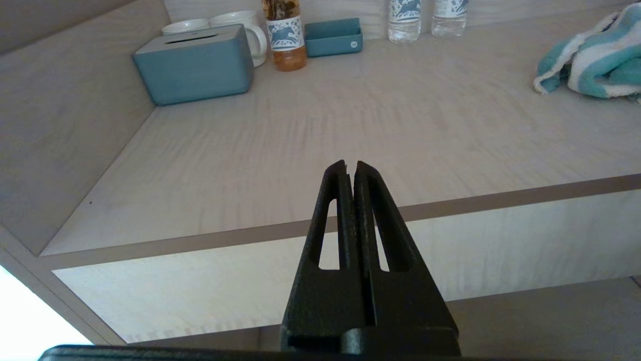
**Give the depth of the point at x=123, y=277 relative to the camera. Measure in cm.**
30.7 cm

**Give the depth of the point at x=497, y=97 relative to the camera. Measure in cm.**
42.5 cm

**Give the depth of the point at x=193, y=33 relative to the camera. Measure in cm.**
53.5 cm

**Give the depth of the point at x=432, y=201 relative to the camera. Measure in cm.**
28.8 cm

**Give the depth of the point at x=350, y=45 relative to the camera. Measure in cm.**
61.2 cm

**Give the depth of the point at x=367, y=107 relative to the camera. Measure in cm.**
44.3 cm

